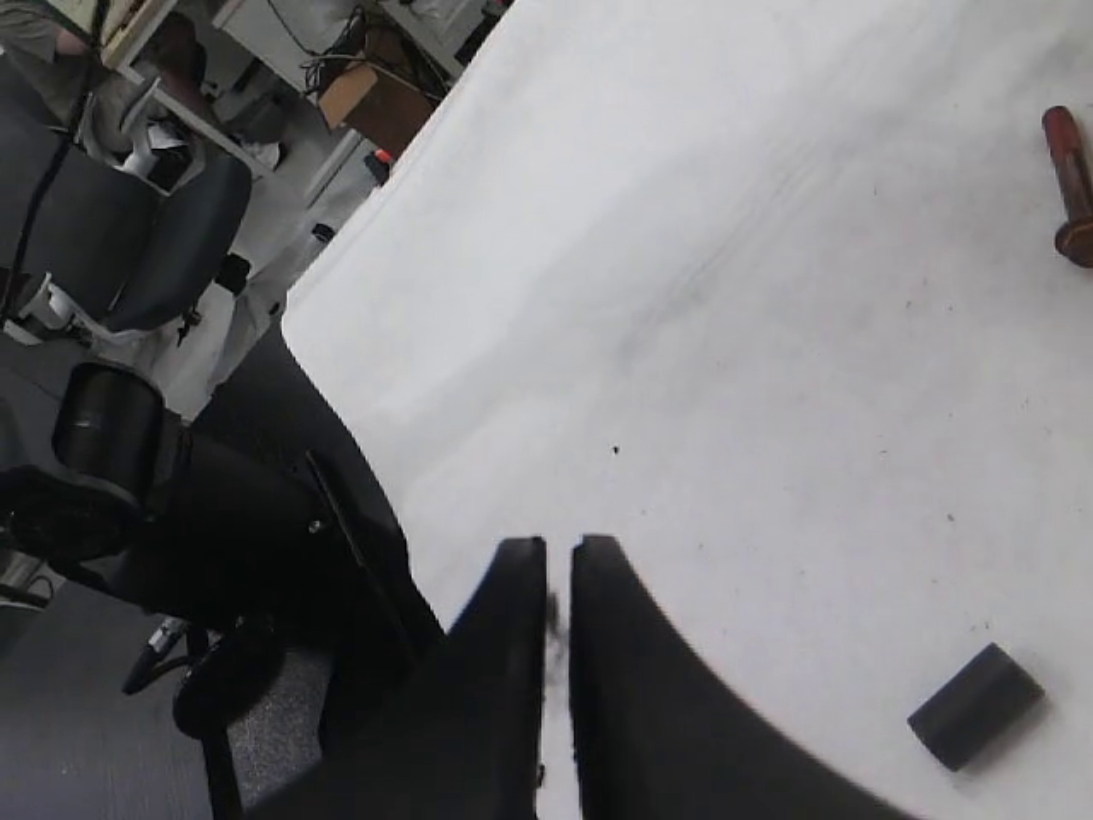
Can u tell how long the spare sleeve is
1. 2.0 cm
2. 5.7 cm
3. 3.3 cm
3
